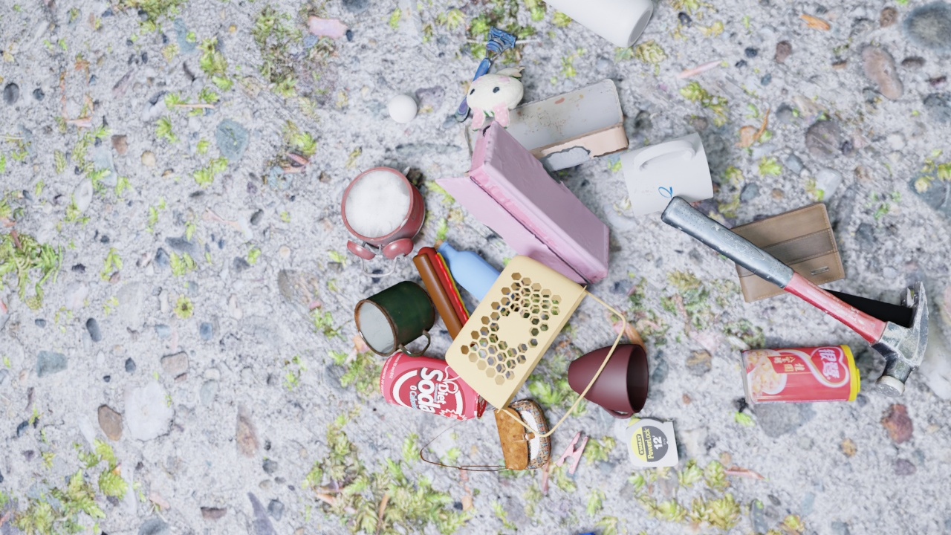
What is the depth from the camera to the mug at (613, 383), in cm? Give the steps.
Edge pixels: (567, 377), (648, 377)
True size across the view ≈ 10.6 cm
Apparent size = 648 - 567 = 81 px
Focal length ≈ 680 px
Distance from the camera = focal length · true size / apparent size = 680 · 10.6 / 81 = 89.0 cm
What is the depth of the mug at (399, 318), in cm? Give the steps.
Edge pixels: (361, 336), (429, 295)
True size across the view ≈ 10.9 cm
Apparent size = √((429 - 361)² + (336 - 295)²) = 79 px
Distance from the camera = focal length · true size / apparent size = 680 · 10.9 / 79 = 93.8 cm
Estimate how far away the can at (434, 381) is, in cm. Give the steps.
Edge pixels: (380, 373), (477, 396)
True size across the view ≈ 13.7 cm
Apparent size = √((477 - 380)² + (396 - 373)²) = 100 px
Distance from the camera = focal length · true size / apparent size = 680 · 13.7 / 100 = 93.2 cm
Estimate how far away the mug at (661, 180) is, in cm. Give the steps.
Edge pixels: (625, 185), (708, 163)
True size across the view ≈ 10.6 cm
Apparent size = √((708 - 625)² + (185 - 163)²) = 86 px
Distance from the camera = focal length · true size / apparent size = 680 · 10.6 / 86 = 83.8 cm
